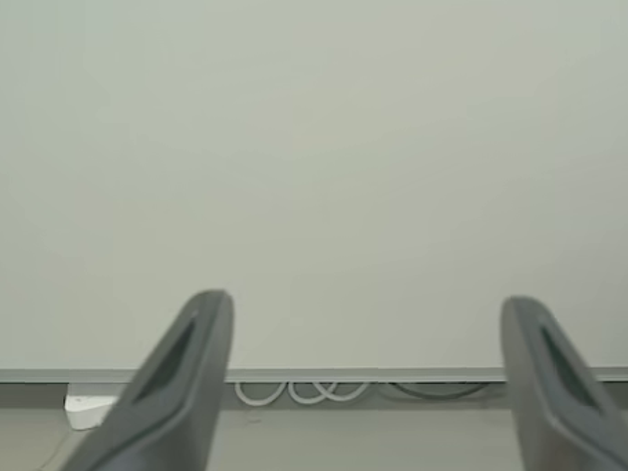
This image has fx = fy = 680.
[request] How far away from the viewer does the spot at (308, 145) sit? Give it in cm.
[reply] 66.7
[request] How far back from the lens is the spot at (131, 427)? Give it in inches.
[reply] 3.2
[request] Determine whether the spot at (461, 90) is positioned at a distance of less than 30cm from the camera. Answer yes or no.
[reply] No.
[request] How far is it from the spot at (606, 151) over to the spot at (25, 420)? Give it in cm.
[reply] 78.1
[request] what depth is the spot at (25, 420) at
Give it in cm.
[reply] 90.4
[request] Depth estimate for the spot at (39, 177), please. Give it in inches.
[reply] 28.9
